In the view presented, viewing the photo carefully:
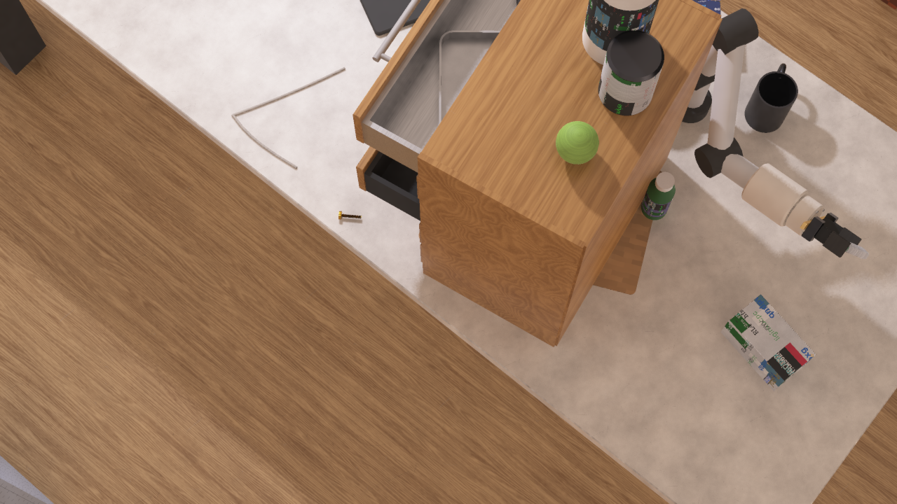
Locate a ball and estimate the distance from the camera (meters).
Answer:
(577, 142), 1.744 meters

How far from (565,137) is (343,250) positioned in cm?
129.1

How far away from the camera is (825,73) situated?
3.121 metres

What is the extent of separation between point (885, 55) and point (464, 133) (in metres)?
1.687

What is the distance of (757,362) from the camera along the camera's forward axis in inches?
85.63

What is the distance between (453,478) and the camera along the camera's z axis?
2810 millimetres

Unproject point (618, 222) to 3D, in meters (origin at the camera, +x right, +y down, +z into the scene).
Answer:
(0.259, -0.044, 2.056)

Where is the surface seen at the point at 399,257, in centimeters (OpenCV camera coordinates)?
(-8.2, 0.9, 227.0)

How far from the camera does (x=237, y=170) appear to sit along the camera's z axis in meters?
3.037

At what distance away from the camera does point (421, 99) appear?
192.7cm

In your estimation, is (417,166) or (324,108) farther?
(324,108)

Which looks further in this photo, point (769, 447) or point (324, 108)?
point (324, 108)

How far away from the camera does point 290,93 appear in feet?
7.761

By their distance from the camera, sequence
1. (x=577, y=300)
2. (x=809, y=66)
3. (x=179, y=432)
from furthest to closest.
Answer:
(x=809, y=66), (x=179, y=432), (x=577, y=300)

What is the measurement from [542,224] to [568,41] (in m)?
0.272

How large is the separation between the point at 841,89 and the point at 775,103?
0.825m

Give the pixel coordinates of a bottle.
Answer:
[659, 196]

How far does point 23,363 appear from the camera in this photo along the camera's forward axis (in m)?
2.888

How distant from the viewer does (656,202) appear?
222.0 cm
